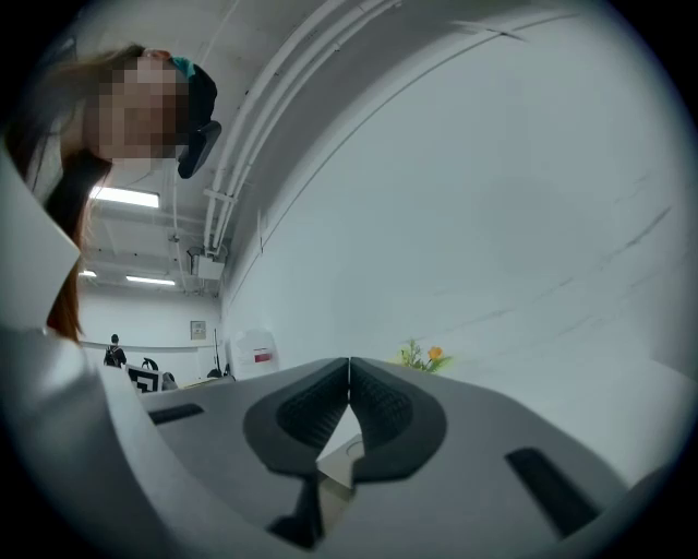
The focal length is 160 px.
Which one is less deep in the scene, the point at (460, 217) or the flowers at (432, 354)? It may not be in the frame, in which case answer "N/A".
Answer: The flowers at (432, 354).
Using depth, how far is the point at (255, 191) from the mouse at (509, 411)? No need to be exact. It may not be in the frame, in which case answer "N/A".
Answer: N/A
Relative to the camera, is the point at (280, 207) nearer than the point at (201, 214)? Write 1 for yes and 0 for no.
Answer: 1
